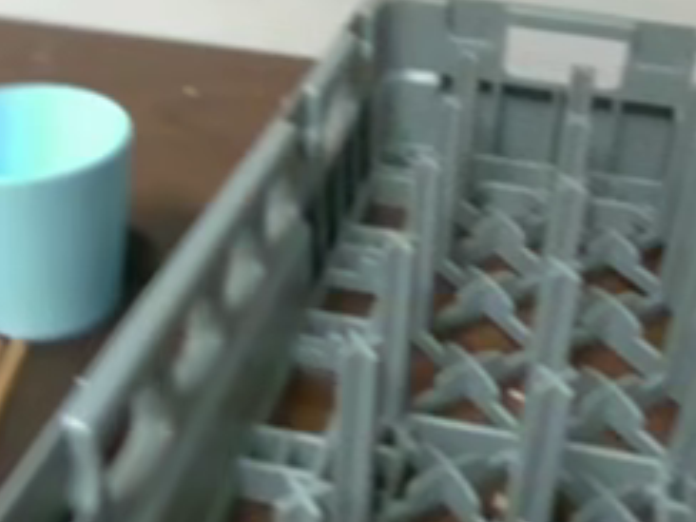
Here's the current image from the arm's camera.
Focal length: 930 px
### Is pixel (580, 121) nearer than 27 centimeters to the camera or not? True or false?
false

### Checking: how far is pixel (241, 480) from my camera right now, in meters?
0.317 meters

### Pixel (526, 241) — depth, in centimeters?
43.9 centimeters

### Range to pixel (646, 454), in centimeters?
33.0 centimeters

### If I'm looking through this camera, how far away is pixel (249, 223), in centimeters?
31.2 centimeters

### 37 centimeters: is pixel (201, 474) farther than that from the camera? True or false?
false

